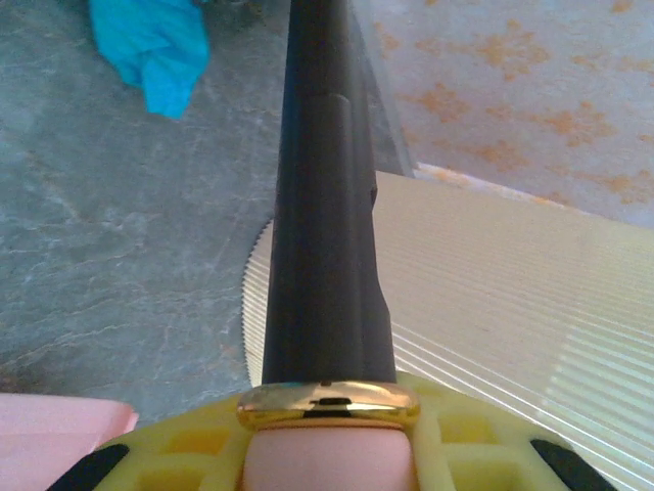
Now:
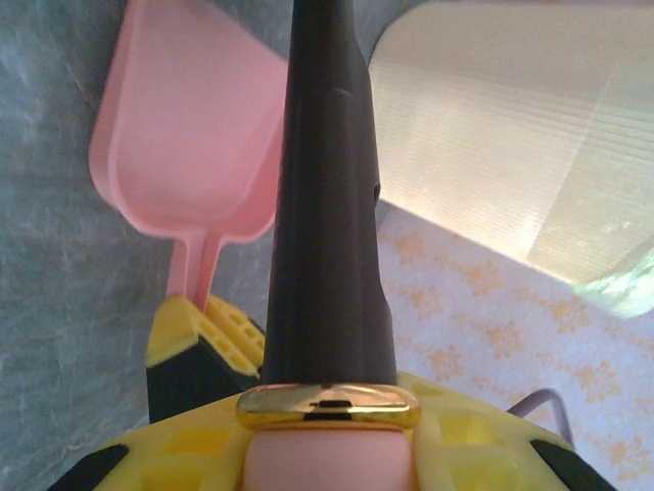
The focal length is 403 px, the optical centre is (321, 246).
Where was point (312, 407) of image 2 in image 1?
moved
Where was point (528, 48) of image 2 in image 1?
[449, 281]
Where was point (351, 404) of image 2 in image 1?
moved
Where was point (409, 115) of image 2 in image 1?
hidden
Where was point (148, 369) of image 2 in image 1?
moved
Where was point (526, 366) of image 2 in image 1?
out of view
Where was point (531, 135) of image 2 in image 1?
hidden
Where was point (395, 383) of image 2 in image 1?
on the gripper
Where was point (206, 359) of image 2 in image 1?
out of view
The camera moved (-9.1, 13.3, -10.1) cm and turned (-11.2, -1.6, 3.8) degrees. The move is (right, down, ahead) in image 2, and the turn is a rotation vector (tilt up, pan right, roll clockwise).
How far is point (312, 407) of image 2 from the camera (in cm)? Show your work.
Same point in image 1: it moved, so can't triangulate
Depth ≈ 5.8 cm
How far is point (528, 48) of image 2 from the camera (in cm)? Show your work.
Same point in image 1: (449, 281)
Lens distortion: small
With the camera's turn undone = (449, 281) rotated by (11.2, 1.6, -3.8) degrees = (462, 193)
Shift in y = 193 - 48 = 145 px
Pixels from centre = 193 - 246 = -53 px
Depth = (focal length · move down - pixels from centre · move ahead) / shift = (403 · 13.3 - (-53) · (-10.1)) / 145 = (5359.9 - 535.3) / 145 = 4824.6 / 145 = 33.3 cm
